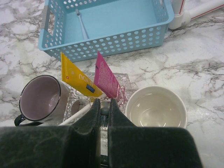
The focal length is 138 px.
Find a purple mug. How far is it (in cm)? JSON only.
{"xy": [41, 99], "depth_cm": 30.5}
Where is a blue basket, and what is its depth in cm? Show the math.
Pixel: (115, 43)
Edges: (40, 31), (167, 31)
Size in pixels = 167 − 40 = 127 px
Real size ≈ 28.9 cm
Distance from the camera = focal length × real size ÷ size in pixels = 138 × 28.9 ÷ 127 = 31.4 cm
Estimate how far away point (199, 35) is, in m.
0.320
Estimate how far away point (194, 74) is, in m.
0.292
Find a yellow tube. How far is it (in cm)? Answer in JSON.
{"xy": [77, 81], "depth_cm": 20.6}
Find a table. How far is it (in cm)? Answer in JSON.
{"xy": [196, 63], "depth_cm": 29.9}
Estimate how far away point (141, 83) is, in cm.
31.2
